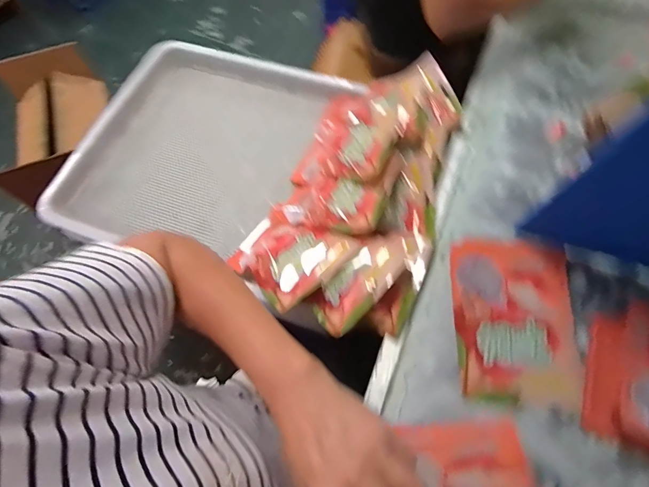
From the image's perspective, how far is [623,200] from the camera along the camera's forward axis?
68.3 cm

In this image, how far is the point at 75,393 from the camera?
201mm

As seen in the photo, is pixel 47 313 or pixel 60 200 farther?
pixel 60 200

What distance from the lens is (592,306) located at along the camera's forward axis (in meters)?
0.511

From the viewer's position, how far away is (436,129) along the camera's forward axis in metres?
0.634

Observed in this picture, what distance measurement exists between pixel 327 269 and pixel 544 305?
0.319 meters

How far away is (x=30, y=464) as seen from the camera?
17.0 cm

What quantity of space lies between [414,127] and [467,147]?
0.347 feet

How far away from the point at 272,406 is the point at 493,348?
345 millimetres

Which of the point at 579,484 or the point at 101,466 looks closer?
the point at 101,466

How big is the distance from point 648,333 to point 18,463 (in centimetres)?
64.6

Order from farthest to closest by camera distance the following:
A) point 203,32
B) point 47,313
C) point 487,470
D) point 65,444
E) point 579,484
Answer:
point 203,32
point 579,484
point 487,470
point 47,313
point 65,444

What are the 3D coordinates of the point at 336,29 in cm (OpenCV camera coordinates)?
(3.5, -63.9, 106.2)

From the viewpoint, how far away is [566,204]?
0.759m

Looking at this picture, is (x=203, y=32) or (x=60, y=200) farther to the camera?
(x=203, y=32)

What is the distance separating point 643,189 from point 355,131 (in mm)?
554

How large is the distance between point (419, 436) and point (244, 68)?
0.784 meters

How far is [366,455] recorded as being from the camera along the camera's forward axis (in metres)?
0.237

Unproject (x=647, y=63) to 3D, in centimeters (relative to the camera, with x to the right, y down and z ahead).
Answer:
(61.9, -34.5, 68.1)

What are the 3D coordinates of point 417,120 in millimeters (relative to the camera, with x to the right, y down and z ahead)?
(168, -222, 641)

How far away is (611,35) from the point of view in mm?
717

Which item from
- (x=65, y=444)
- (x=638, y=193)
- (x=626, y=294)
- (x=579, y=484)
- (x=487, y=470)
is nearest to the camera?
(x=65, y=444)

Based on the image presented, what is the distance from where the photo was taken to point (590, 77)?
70.8 cm
